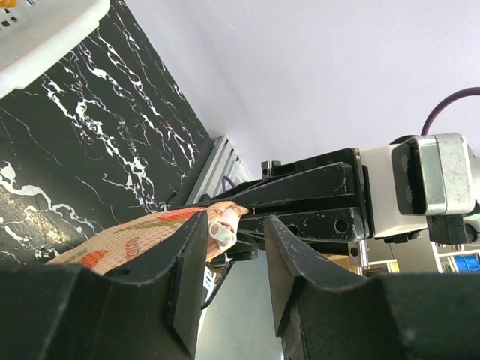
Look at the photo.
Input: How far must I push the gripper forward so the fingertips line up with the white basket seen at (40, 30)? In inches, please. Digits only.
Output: 9.7
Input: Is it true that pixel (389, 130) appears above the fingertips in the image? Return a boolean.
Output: true
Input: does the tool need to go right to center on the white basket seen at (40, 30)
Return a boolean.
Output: false
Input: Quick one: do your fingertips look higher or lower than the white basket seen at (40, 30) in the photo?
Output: lower
